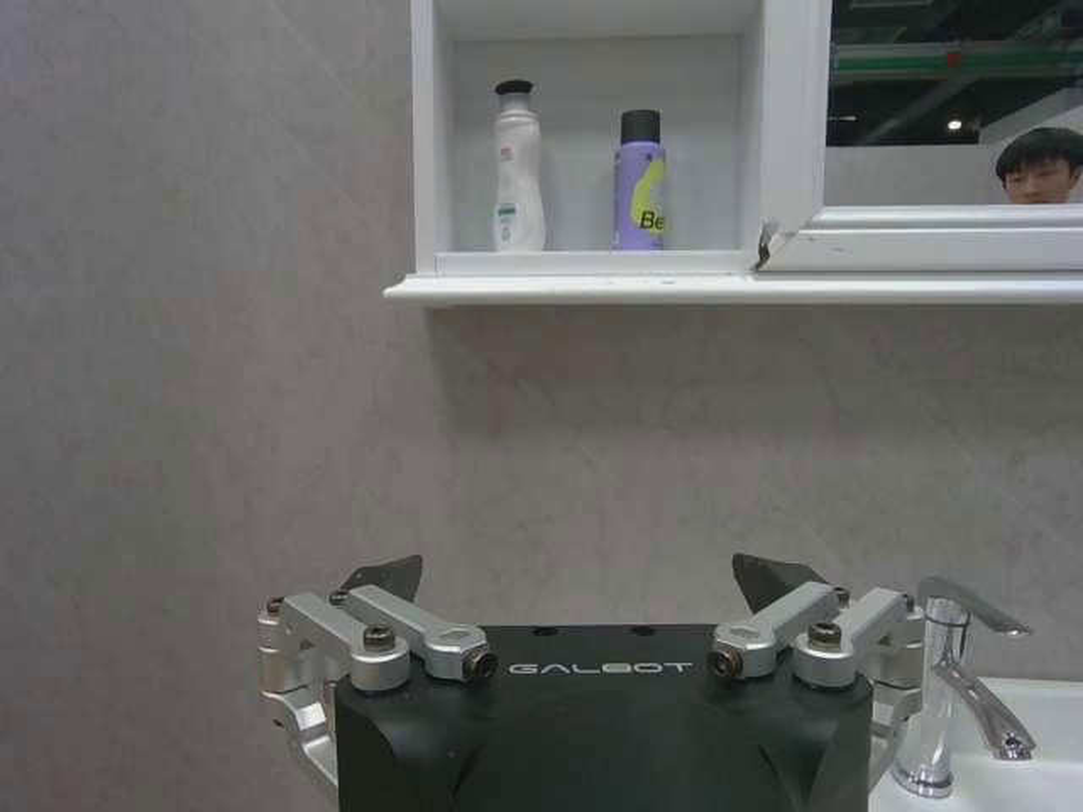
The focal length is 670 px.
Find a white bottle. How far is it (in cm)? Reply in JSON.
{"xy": [520, 215], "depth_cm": 57.1}
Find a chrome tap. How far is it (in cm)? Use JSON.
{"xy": [923, 762], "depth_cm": 59.3}
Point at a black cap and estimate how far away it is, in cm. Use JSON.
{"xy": [640, 126], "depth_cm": 56.1}
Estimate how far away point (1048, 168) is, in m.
0.565
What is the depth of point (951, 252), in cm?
51.1
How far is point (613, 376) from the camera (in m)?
0.656
